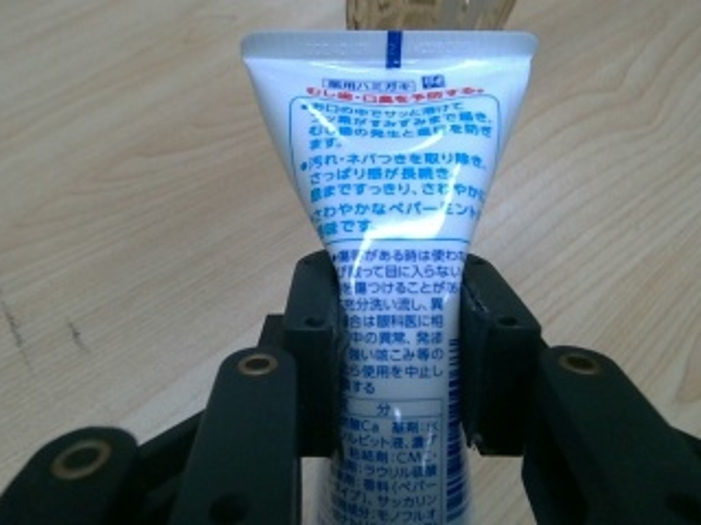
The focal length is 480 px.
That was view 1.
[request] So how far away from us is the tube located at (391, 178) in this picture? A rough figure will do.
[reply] About 9 centimetres.
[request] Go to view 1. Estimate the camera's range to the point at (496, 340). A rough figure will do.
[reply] About 8 centimetres.
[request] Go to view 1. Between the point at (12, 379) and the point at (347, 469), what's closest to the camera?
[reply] The point at (347, 469).
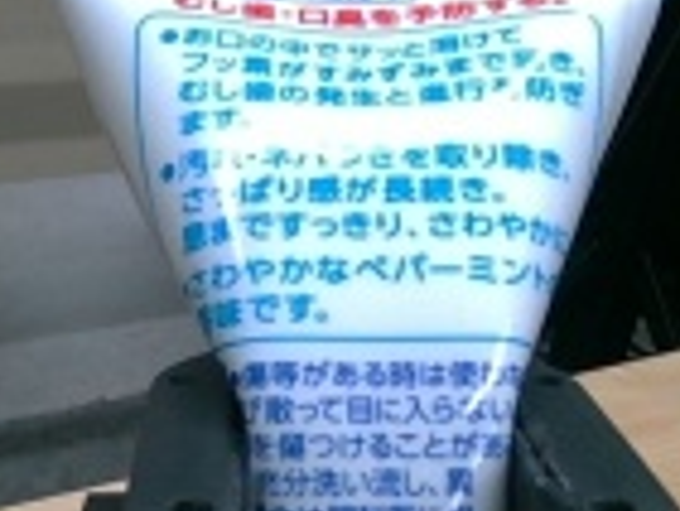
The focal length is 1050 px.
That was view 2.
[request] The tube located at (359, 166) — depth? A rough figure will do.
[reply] About 9 centimetres.
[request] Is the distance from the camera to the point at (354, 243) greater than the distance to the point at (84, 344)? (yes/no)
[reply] No.
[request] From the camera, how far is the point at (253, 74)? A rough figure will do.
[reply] About 9 centimetres.
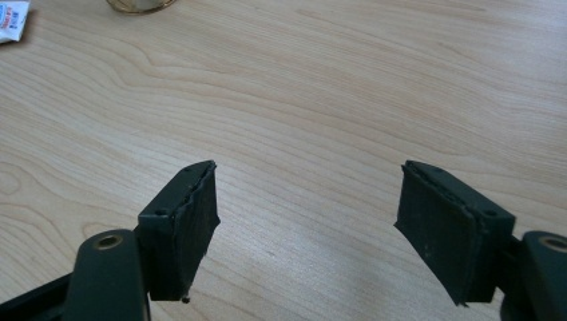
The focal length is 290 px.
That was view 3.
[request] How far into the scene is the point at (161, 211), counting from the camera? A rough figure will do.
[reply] About 7 centimetres.
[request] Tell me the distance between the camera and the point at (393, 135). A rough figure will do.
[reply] About 17 centimetres.
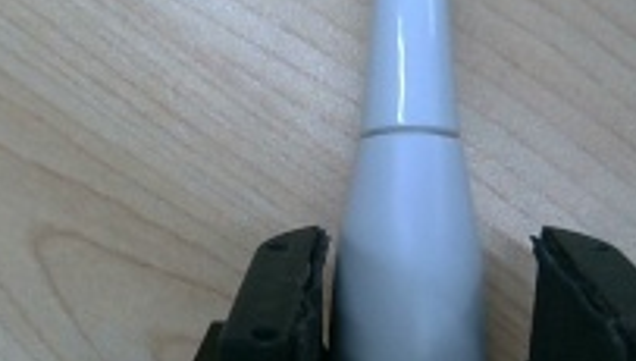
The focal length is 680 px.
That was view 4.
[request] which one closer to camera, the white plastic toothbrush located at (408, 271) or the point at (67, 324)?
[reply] The white plastic toothbrush located at (408, 271).
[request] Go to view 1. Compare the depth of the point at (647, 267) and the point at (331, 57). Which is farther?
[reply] The point at (647, 267).
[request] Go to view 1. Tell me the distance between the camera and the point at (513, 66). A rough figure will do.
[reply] About 10 centimetres.
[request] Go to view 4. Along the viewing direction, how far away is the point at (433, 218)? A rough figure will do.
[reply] About 9 centimetres.
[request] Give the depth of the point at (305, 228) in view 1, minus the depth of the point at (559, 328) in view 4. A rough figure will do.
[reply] 13 centimetres.
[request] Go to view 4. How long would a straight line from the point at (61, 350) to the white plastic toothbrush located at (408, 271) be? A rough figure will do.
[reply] About 7 centimetres.
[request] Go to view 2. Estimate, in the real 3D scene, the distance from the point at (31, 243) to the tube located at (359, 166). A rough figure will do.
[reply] About 181 centimetres.
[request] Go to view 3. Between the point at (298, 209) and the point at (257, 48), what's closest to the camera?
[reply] The point at (298, 209).
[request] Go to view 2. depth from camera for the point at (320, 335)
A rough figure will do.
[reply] About 9 centimetres.
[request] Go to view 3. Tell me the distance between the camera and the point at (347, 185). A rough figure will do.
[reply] About 16 centimetres.
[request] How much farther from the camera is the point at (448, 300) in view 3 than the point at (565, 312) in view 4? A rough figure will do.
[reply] 5 centimetres.
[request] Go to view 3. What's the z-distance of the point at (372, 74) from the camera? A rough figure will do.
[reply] About 20 centimetres.
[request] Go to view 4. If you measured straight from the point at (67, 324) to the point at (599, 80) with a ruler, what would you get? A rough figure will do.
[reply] About 10 centimetres.
